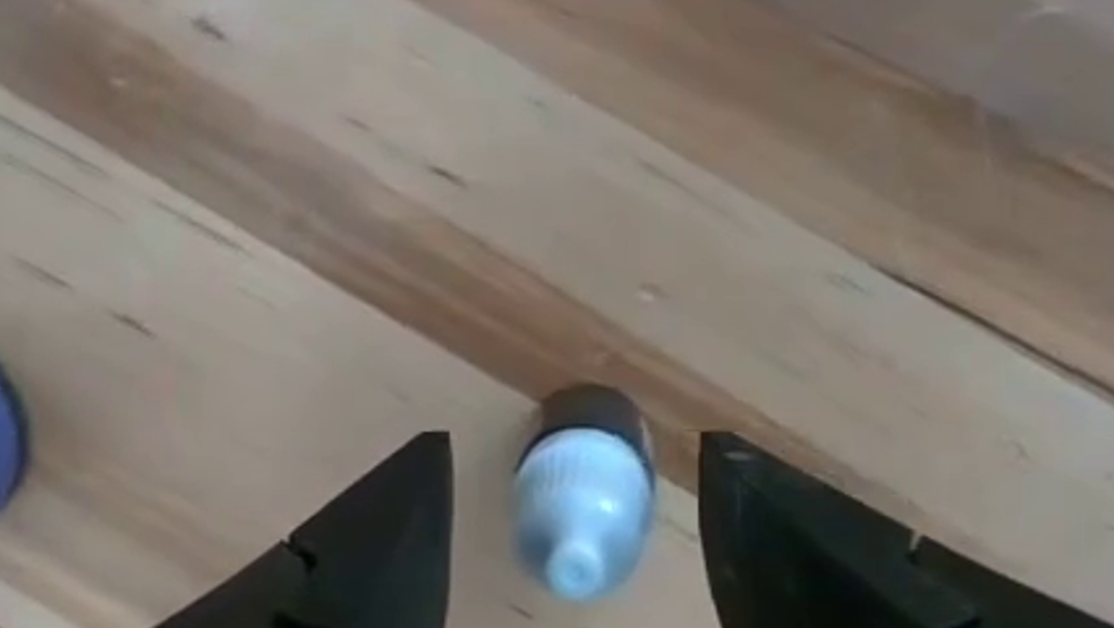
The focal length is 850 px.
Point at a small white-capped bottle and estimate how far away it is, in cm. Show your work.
Location: (584, 485)
Endpoints: (516, 493), (652, 493)
Span in the image = 652 - 516 = 136 px
Physical span ≈ 1.6 cm
Distance = focal length * physical span / span in the image = 850 * 1.6 / 136 = 10.0 cm
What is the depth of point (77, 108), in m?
0.137
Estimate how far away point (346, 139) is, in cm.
13.3
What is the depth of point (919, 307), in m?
0.126
